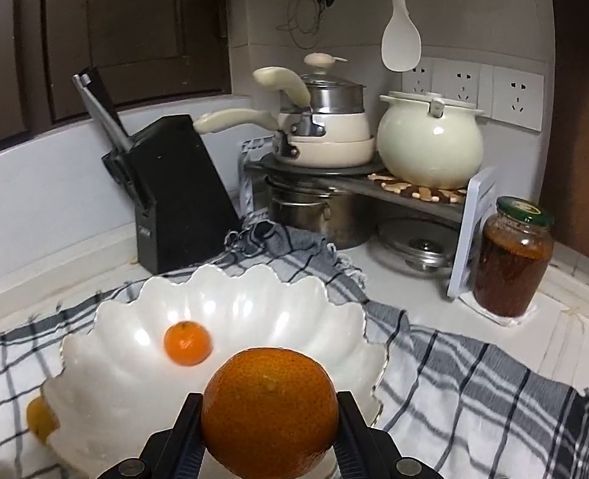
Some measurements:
<question>Which is more close to camera, the large orange seen at (269, 416) or the glossy white scalloped bowl seen at (128, 368)?</question>
<answer>large orange</answer>
<question>Which is more close to camera, point (349, 56) or point (457, 447)?</question>
<answer>point (457, 447)</answer>
<question>Which is more close to camera, point (320, 341) or point (474, 110)?</question>
<answer>point (320, 341)</answer>
<question>Which is more close to camera, point (221, 173) or point (256, 443)?</question>
<answer>point (256, 443)</answer>
